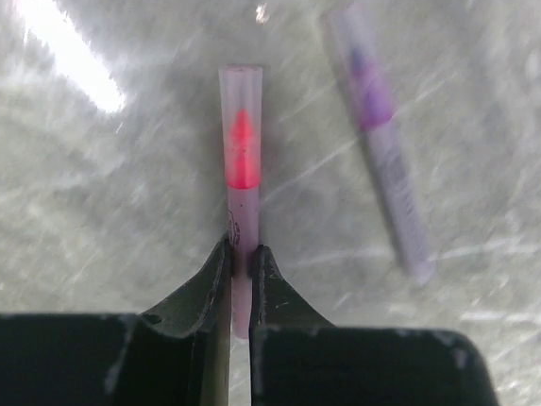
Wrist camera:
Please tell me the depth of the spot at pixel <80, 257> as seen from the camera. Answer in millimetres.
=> 144 mm from the camera.
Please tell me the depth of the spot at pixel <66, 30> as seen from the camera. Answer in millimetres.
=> 107 mm from the camera.
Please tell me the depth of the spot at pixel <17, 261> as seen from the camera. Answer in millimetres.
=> 140 mm from the camera.
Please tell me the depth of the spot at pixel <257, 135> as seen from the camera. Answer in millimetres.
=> 120 mm from the camera.
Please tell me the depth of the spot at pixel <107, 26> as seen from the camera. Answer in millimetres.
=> 108 mm from the camera.
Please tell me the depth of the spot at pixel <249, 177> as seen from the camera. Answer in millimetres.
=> 125 mm from the camera.
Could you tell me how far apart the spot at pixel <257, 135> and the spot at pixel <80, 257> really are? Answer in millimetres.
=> Just about 86 mm.
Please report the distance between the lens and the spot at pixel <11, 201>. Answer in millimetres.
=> 129 mm from the camera.
